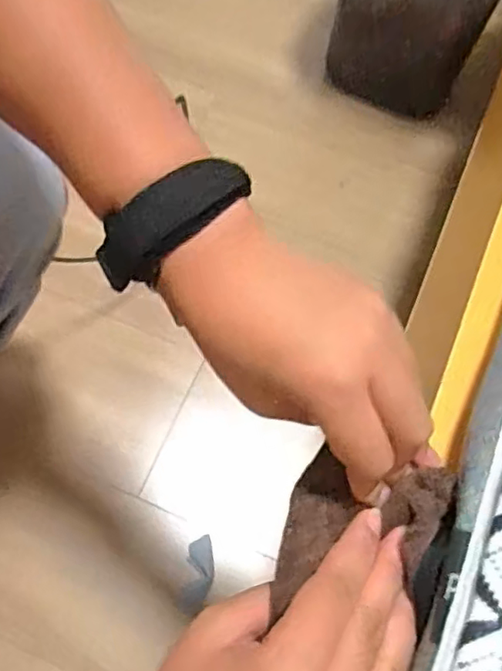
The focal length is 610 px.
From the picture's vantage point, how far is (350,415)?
0.804ft

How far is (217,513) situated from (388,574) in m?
0.435

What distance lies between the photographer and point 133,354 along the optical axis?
0.743m

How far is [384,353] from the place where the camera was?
9.77 inches

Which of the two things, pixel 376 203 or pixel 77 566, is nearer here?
pixel 77 566

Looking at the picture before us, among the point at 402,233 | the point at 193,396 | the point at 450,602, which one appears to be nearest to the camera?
the point at 450,602

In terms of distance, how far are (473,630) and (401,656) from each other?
0.127 feet

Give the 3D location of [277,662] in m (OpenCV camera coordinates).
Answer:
(0.010, 0.125, 0.217)

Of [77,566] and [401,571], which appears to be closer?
[401,571]

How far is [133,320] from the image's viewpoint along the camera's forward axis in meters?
0.748

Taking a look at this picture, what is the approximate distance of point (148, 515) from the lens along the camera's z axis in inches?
26.38

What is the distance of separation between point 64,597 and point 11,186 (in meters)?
0.453

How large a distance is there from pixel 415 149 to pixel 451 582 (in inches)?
30.18

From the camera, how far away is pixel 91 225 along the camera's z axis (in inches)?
29.21

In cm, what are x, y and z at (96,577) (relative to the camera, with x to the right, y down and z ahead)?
(-17.5, 27.2, 63.6)

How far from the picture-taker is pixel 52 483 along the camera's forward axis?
0.684m

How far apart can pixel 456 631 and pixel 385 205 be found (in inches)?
28.40

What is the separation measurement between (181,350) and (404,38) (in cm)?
49.3

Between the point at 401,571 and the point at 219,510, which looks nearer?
the point at 401,571

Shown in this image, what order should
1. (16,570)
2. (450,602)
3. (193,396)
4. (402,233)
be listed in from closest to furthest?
(450,602) < (16,570) < (193,396) < (402,233)

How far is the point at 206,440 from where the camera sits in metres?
0.708

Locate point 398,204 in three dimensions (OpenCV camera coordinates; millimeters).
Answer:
(193, -166, 883)

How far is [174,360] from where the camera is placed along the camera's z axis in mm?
741
